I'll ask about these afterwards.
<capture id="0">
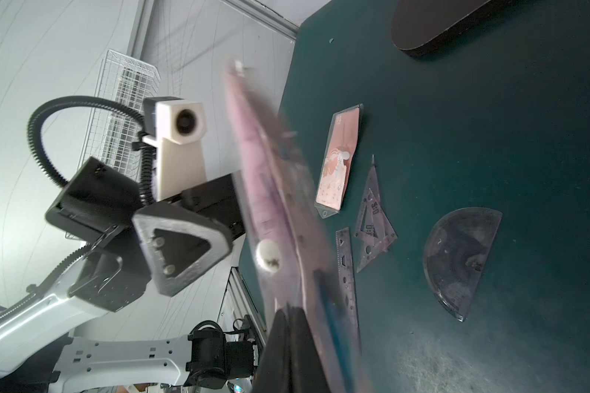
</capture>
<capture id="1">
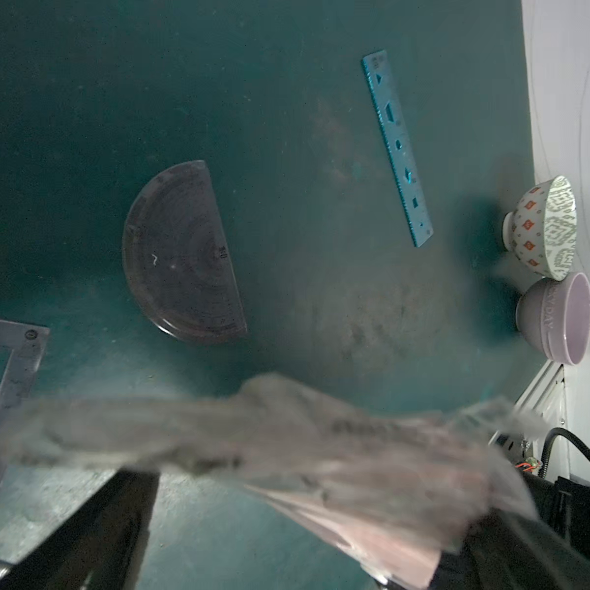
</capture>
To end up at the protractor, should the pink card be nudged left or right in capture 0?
right
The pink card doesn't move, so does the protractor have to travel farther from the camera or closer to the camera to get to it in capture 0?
farther
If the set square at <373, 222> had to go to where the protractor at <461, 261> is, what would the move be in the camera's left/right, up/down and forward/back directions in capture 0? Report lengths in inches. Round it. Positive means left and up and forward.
[-2, -1, -4]
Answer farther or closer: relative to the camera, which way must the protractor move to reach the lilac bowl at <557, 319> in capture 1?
farther
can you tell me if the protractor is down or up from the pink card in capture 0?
down
